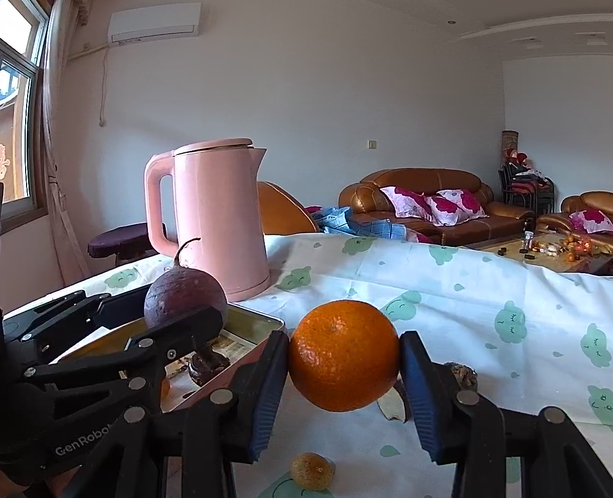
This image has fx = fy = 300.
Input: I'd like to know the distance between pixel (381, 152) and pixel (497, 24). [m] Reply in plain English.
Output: They're about 2.4 m apart.
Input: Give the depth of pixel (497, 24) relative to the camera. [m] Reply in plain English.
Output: Pixel (497, 24) sits about 2.4 m away.
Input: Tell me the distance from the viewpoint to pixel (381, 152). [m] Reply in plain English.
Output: Estimated at 3.0 m.
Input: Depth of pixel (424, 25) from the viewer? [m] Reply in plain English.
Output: Pixel (424, 25) sits about 2.8 m away.
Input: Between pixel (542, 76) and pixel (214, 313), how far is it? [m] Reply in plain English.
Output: About 5.0 m, straight-line.
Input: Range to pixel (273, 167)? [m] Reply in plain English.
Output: Roughly 2.6 m from the viewpoint.
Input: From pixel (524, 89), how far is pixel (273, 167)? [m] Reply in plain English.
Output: ~3.9 m
